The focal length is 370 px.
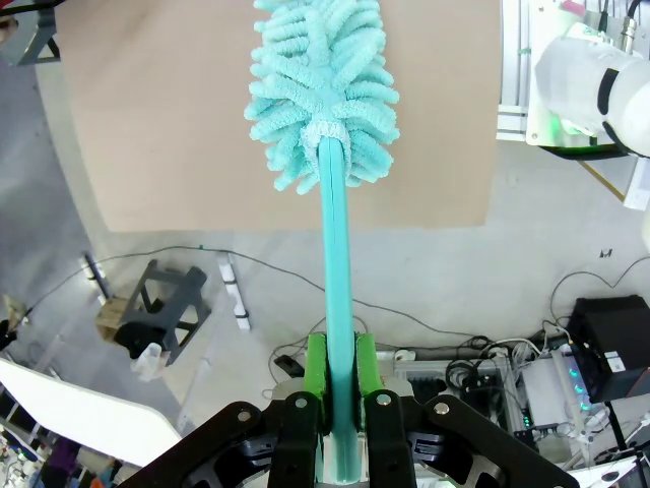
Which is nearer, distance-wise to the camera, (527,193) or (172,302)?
(527,193)

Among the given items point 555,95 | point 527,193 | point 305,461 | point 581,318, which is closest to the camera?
point 305,461

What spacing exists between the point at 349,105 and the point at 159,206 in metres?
0.466

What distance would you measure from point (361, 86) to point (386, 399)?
117mm

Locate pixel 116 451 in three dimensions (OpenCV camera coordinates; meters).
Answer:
(-0.950, 0.891, 1.261)

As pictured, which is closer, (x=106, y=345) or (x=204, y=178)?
(x=204, y=178)

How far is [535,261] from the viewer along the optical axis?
57.69 inches

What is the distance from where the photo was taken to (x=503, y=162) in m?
1.256

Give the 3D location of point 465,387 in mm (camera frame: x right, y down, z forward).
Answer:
(657, 672, 1639)

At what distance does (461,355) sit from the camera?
182.0 centimetres

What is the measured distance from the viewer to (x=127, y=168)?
0.484 m

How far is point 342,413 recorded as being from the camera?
122mm

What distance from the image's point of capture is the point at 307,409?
100 mm

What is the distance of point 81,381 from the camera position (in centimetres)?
269.1

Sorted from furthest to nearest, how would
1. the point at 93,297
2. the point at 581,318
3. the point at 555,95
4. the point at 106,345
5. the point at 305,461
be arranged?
the point at 106,345
the point at 93,297
the point at 581,318
the point at 555,95
the point at 305,461

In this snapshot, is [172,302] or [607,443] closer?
[172,302]

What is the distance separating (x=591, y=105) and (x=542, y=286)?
1405mm

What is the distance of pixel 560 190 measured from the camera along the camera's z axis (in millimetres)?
1270

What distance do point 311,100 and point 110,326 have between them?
212.2 cm

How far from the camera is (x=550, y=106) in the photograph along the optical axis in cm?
46.0

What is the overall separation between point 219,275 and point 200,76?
143.4 centimetres

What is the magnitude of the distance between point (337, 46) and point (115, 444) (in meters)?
1.659

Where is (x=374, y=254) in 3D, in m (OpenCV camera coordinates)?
(0.183, 0.019, 1.558)
